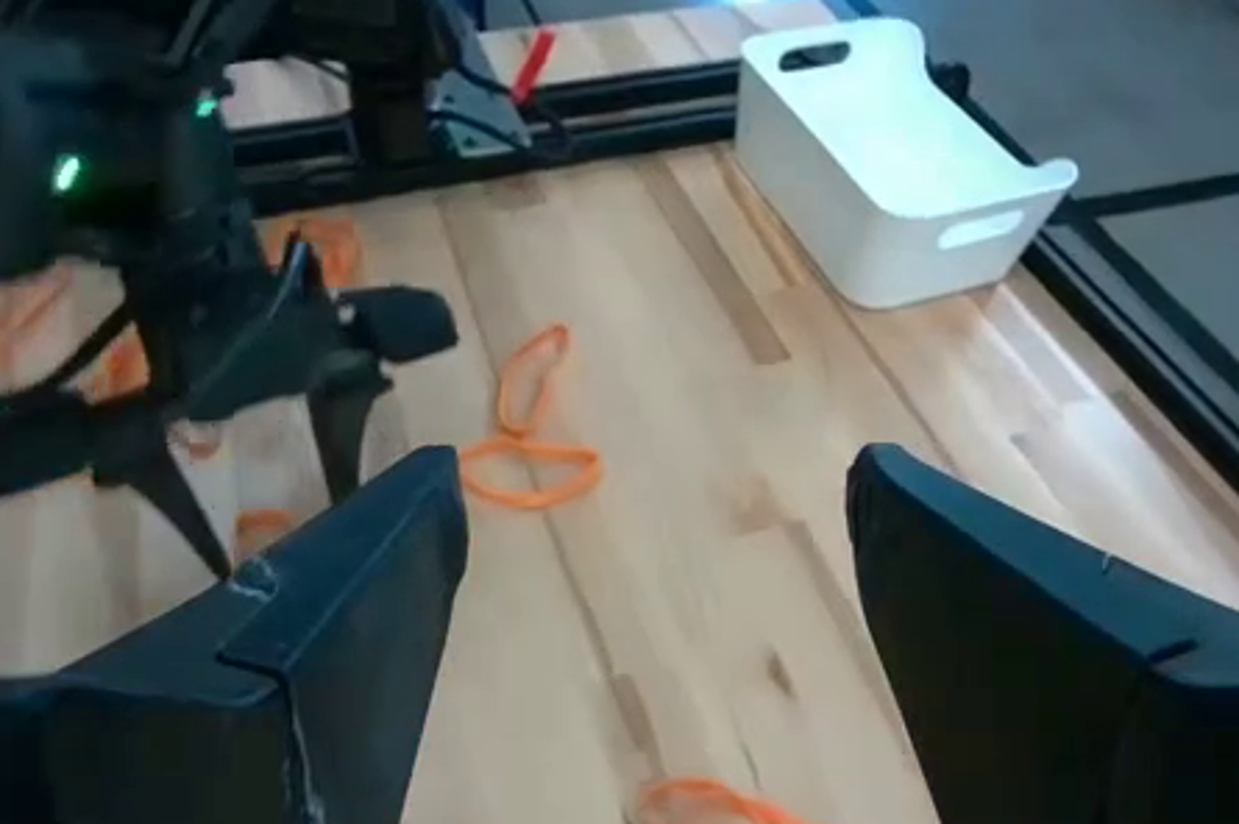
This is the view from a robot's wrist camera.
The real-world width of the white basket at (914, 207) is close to 0.223 meters.
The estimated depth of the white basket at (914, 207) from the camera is 0.495 meters.
